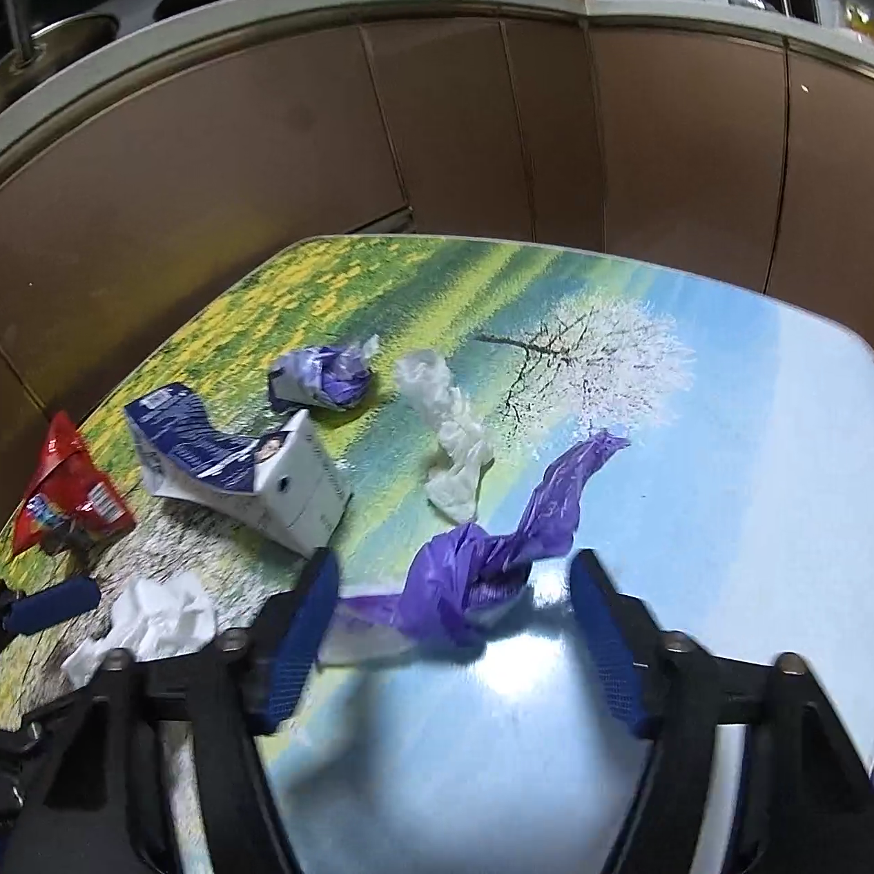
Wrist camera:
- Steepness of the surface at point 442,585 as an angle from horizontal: 24°
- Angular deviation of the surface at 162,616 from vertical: 53°
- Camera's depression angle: 46°
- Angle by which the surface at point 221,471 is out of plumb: 73°
